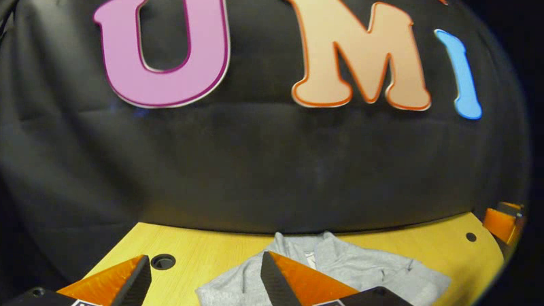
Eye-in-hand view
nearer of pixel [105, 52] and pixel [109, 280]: Pixel [109, 280].
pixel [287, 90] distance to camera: 38.9 centimeters.
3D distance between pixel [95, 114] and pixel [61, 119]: 11.8 centimeters.
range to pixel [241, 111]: 39.6 centimeters.
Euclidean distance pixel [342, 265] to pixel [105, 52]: 70.9 centimeters.
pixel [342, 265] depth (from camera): 36.5 centimeters.
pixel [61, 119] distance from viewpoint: 34.5 centimeters.
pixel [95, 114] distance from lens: 36.9 centimeters.
